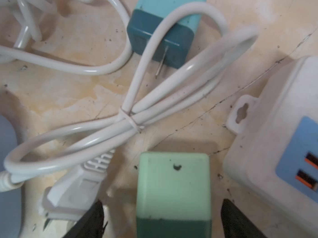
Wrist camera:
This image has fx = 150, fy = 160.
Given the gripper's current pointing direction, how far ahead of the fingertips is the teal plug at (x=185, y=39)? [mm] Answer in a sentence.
The teal plug at (x=185, y=39) lies ahead of the gripper tips, along the gripper axis, by 40 millimeters.
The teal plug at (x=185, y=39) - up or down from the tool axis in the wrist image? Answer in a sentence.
In this camera frame, the fingers aim at the teal plug at (x=185, y=39) once they move up.
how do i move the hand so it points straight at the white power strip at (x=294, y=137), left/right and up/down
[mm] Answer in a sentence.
Before approaching the white power strip at (x=294, y=137), the arm must first move 70 millimeters to the right and 46 millimeters up.
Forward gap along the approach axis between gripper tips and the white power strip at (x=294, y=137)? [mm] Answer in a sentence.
The white power strip at (x=294, y=137) lies ahead of the gripper tips, along the gripper axis, by 5 millimeters.
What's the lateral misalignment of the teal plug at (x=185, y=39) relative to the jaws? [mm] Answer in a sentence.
Compared with the fingertips, the teal plug at (x=185, y=39) sits off to the side by 16 millimeters to the right.
